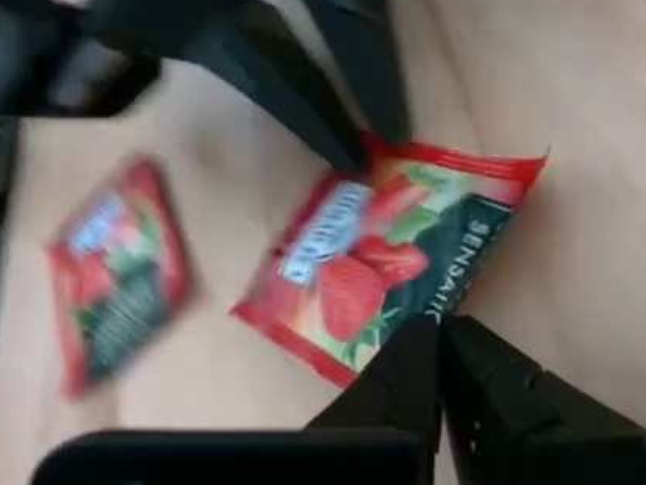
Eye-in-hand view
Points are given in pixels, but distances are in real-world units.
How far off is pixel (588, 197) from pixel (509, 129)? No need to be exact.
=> roughly 3 centimeters
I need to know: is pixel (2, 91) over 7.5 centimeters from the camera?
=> yes
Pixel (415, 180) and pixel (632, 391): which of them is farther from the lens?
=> pixel (415, 180)
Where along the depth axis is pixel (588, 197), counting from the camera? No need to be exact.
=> roughly 11 centimeters
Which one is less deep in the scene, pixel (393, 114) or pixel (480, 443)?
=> pixel (480, 443)
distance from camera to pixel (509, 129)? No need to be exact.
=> roughly 12 centimeters
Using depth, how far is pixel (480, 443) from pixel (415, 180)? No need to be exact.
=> roughly 8 centimeters
